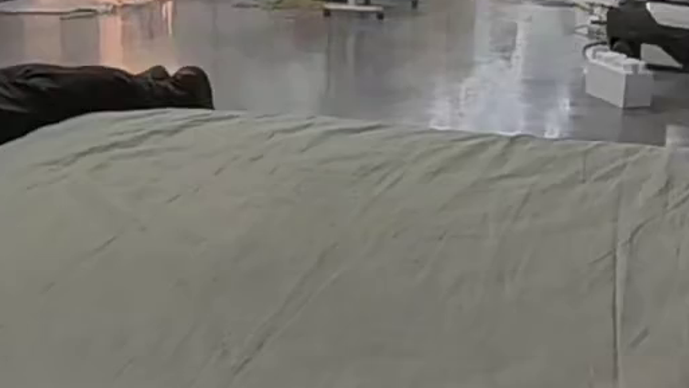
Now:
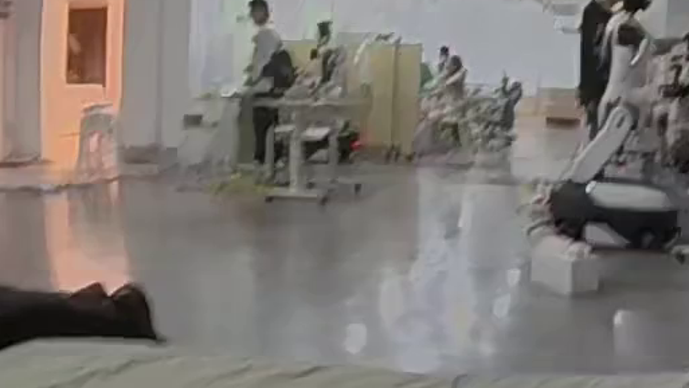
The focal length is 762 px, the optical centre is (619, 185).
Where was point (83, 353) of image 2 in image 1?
[144, 119]
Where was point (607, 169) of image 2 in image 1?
out of view
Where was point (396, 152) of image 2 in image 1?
out of view
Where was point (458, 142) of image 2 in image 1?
out of view
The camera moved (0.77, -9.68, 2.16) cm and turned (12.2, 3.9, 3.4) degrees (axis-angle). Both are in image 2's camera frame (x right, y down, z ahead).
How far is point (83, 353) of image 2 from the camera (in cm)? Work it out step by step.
Match in image 1: (144, 119)
Lens distortion: too large to triangulate
Estimated depth ~ 93.1 cm
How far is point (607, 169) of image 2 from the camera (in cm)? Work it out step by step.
Match in image 1: out of view, so can't triangulate
Estimated depth ~ 438.5 cm
